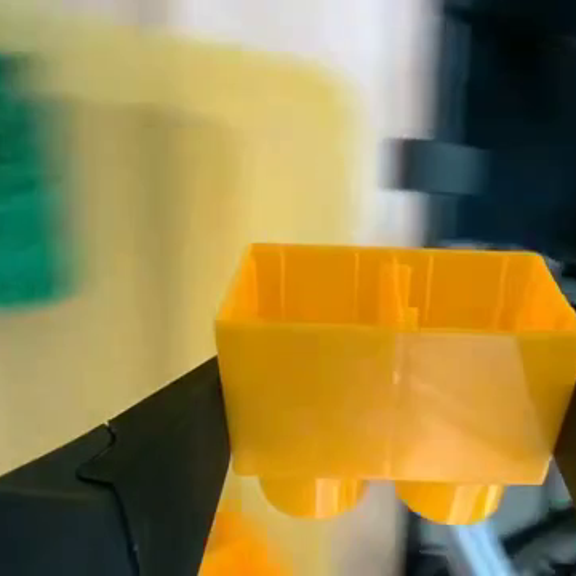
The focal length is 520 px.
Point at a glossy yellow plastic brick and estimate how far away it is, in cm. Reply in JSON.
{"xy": [402, 352], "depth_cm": 8.9}
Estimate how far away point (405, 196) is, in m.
0.267
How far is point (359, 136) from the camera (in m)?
0.244
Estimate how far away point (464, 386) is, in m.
0.092
